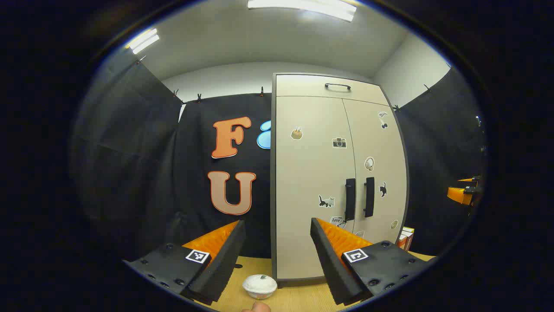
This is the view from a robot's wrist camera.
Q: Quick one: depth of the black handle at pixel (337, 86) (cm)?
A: 48.2 centimeters
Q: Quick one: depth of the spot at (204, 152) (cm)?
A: 85.5 centimeters
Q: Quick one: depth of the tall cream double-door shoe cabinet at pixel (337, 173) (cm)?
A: 39.7 centimeters
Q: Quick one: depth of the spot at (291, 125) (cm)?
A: 44.2 centimeters
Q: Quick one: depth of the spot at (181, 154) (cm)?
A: 78.2 centimeters
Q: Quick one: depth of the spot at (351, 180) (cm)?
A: 35.8 centimeters
